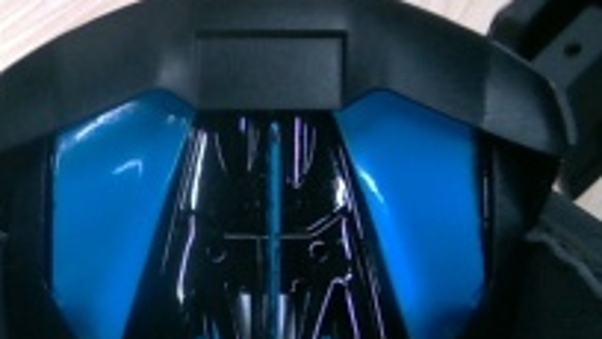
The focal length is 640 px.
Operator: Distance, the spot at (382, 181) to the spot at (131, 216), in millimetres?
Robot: About 28 millimetres apart.
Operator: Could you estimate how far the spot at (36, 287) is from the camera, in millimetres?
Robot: It's roughly 69 millimetres from the lens.
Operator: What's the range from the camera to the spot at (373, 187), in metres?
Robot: Approximately 0.071 metres.
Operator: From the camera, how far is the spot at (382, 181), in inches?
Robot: Estimated at 2.8 inches.
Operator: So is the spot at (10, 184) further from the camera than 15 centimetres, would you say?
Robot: no
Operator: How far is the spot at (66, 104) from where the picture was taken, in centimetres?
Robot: It's roughly 6.6 centimetres from the lens.
